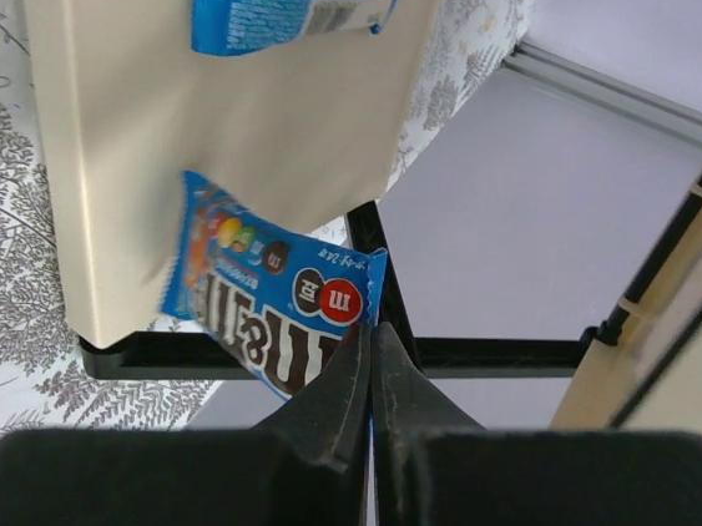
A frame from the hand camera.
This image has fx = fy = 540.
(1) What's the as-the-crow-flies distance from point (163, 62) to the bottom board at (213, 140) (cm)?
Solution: 4.6 cm
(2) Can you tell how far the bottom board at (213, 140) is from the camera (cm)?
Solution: 24.0 cm
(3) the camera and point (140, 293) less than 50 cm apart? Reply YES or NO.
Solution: YES
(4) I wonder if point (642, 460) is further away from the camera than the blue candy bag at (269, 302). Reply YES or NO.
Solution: NO
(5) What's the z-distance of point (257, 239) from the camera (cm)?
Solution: 18.2 cm
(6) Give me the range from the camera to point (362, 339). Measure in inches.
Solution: 4.7 in
